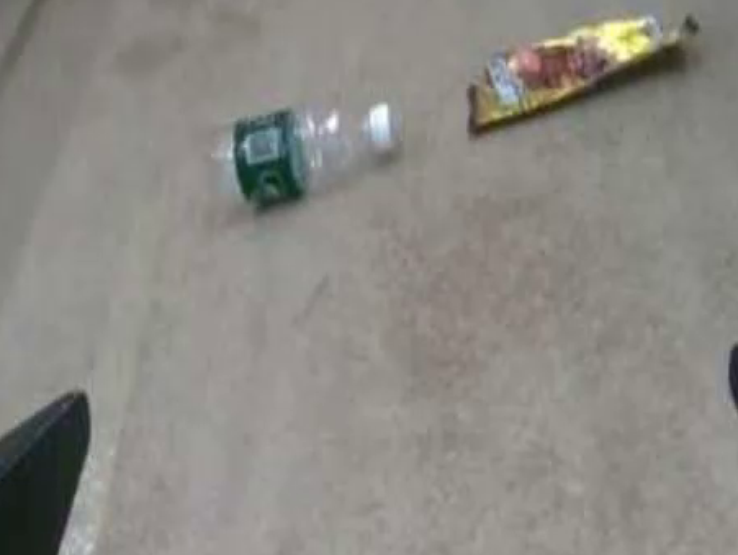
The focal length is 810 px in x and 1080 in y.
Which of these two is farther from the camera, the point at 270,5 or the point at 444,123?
the point at 270,5

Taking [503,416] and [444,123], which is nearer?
[503,416]

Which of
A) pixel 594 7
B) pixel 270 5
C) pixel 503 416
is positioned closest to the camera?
pixel 503 416

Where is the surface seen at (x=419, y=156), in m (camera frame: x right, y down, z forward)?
(0.046, -0.084, 0.756)

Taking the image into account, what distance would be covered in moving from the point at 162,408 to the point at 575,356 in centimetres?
32.3

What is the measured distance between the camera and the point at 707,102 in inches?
26.94

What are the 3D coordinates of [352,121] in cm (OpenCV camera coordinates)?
(-1.7, -11.0, 77.6)

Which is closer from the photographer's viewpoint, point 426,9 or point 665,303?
point 665,303

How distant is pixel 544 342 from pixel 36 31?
99.2 cm

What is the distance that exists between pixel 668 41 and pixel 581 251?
0.670ft

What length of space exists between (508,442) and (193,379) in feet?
0.882

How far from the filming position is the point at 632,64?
0.731 meters

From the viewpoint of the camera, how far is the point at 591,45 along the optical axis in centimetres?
75.2

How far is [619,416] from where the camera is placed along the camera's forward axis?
0.520 meters

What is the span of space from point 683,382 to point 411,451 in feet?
0.585

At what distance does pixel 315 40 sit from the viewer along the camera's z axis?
96.4cm

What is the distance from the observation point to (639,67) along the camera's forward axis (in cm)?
74.1

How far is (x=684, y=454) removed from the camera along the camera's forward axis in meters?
0.490

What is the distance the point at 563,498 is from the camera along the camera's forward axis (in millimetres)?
495

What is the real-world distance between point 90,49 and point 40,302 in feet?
1.476

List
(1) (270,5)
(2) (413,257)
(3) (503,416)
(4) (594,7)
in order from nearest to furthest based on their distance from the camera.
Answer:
(3) (503,416)
(2) (413,257)
(4) (594,7)
(1) (270,5)

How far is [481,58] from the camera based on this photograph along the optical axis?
2.718ft

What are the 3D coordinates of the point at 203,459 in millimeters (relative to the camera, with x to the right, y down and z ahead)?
(-125, 102, 604)
